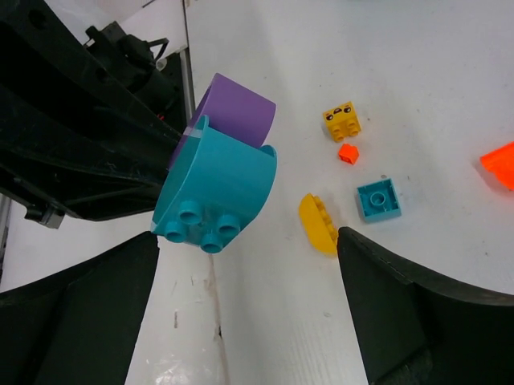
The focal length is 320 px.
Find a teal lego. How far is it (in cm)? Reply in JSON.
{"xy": [218, 184], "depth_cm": 11.8}
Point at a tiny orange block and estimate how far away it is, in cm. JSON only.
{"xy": [348, 152], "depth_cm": 32.3}
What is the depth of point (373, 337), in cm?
10.2
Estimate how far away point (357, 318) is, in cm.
11.9
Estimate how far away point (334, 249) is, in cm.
27.7
